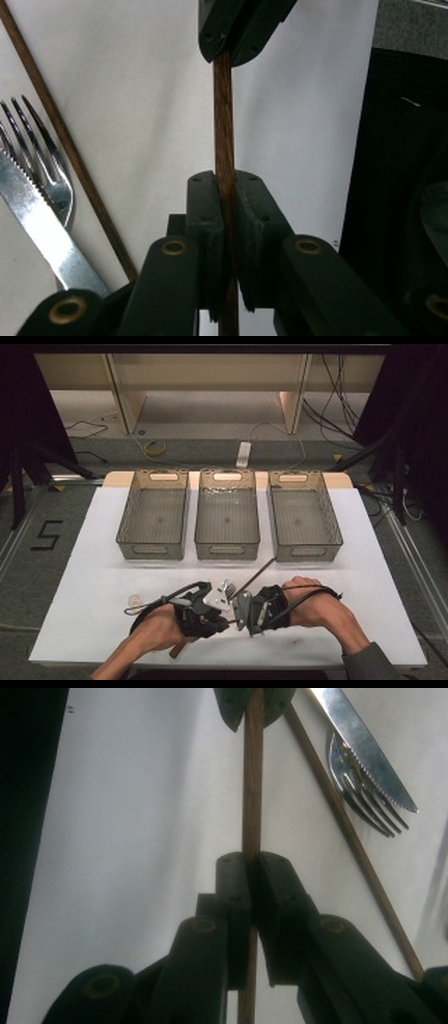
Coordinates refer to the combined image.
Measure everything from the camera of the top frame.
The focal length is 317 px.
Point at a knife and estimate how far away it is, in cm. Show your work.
Position in the image: (26, 208)
Endpoints: (20, 223), (47, 204)
Size in the image = √((47 - 20)² + (223 - 204)²) = 33 px
Physical size ≈ 1.4 cm
Depth = focal length × physical size / size in the image = 317 × 1.4 / 33 = 13.4 cm
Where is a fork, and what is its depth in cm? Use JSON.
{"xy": [38, 156], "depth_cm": 15.4}
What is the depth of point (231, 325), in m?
0.09
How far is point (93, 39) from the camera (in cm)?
17.4
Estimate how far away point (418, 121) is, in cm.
22.7
